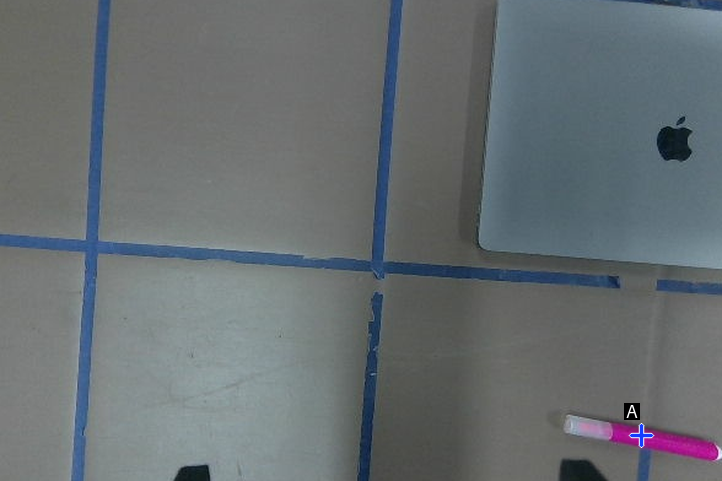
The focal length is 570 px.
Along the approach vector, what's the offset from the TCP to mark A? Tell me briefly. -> It's 30.5 cm.
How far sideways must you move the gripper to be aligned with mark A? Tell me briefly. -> 24.3 cm to the right or so.
